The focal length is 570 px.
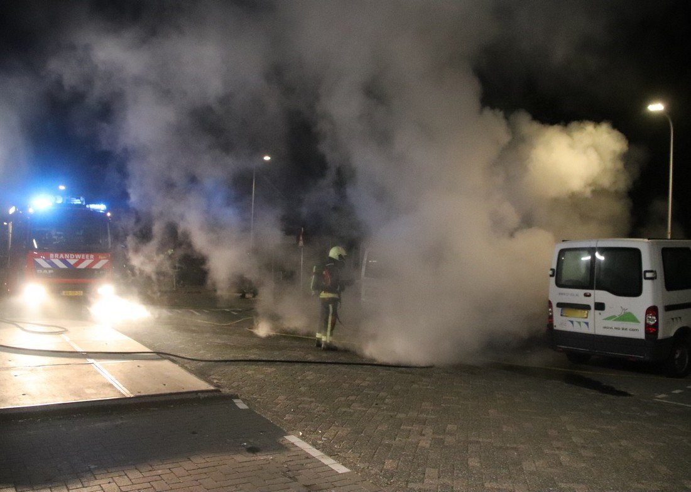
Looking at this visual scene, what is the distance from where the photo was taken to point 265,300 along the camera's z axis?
1733 cm

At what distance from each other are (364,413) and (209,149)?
36.0ft

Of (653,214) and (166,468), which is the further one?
(653,214)

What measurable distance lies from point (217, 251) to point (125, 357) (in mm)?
9642

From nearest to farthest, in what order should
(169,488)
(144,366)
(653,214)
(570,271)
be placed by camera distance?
(169,488) → (144,366) → (570,271) → (653,214)

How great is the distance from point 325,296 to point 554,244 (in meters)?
4.50

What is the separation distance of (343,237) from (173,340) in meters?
6.70

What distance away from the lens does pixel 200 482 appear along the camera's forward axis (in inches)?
163

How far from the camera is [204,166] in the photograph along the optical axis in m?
15.7

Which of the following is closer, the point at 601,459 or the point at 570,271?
the point at 601,459

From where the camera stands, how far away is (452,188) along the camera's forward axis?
367 inches

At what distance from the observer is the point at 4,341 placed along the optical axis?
8586 millimetres

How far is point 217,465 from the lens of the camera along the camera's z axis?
14.8 feet

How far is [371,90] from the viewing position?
898 centimetres

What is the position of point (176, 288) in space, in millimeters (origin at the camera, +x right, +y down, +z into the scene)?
(-6632, 1655, 22250)

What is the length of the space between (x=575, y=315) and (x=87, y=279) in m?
10.9

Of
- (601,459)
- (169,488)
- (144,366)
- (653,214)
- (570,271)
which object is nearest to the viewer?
(169,488)

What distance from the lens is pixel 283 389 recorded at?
22.6 feet

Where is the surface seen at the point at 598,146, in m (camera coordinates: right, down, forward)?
(4.58, -1.79, 10.23)

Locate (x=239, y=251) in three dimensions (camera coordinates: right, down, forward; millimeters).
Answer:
(-3216, 152, 17094)

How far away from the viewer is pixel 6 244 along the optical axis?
1484 cm

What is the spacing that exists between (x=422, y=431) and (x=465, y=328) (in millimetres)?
4758

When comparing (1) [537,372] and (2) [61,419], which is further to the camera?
(1) [537,372]
